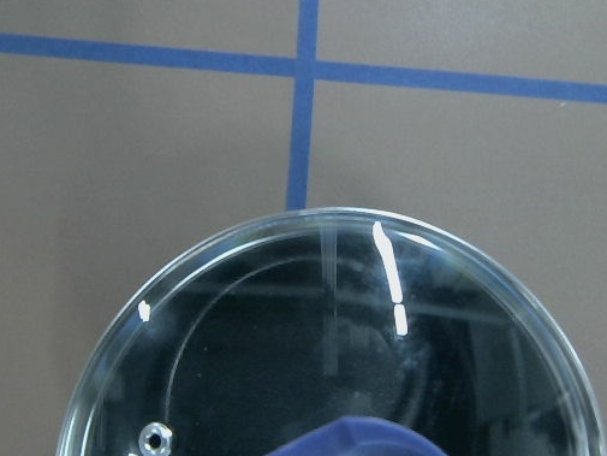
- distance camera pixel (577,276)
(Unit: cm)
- about 28.3 cm
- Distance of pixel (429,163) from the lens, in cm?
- about 28.3 cm
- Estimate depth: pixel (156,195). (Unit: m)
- about 0.277 m
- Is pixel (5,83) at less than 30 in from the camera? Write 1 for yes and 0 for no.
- 1
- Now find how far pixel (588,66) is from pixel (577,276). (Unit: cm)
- about 10.9 cm
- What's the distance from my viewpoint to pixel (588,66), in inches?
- about 11.3 in
